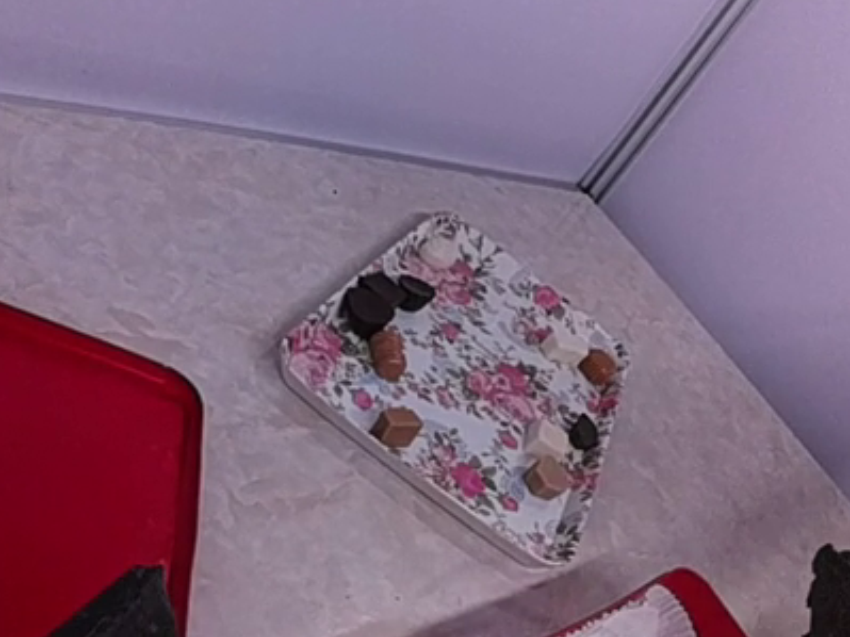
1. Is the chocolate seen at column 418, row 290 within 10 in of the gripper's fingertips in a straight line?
no
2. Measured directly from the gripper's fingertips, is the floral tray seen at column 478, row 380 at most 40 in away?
yes
